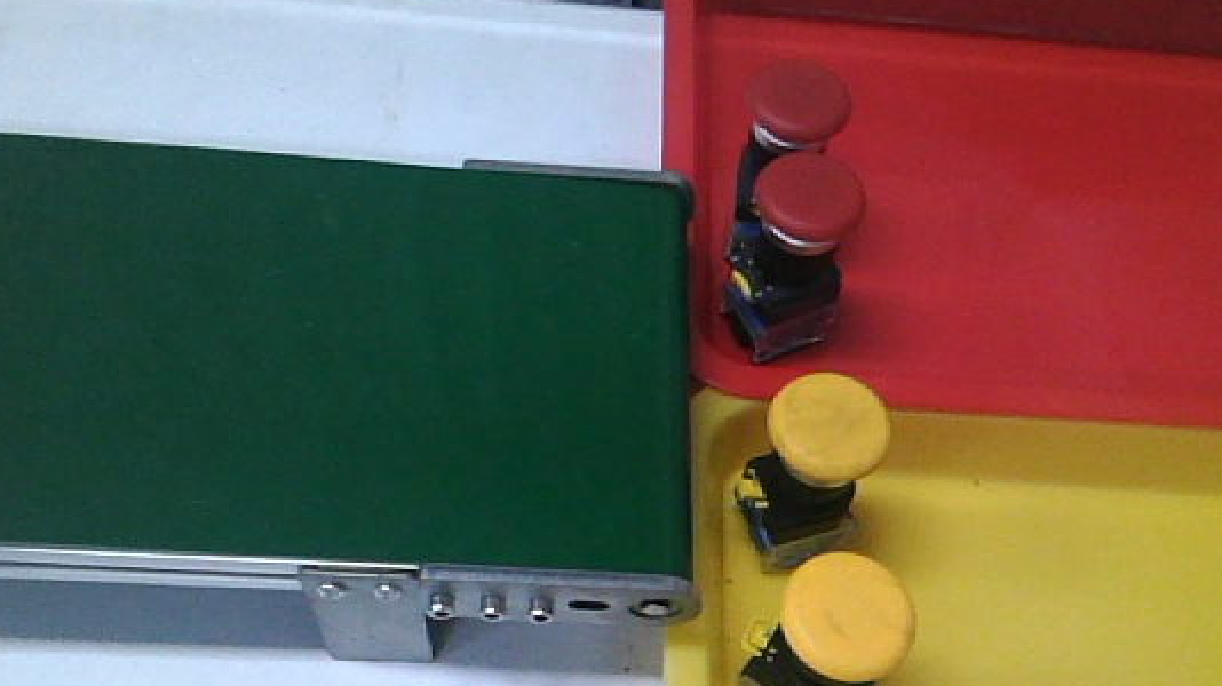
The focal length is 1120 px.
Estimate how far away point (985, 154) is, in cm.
50.0
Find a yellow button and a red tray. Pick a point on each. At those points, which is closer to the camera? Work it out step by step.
Yellow button: pixel (847, 618), depth ≈ 30.9 cm
Red tray: pixel (1106, 161), depth ≈ 50.4 cm
Comparison: 30.9 < 50.4
Answer: yellow button
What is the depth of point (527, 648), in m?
0.38
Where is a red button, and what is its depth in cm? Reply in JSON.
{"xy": [797, 99], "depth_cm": 40.2}
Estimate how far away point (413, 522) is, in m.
0.32
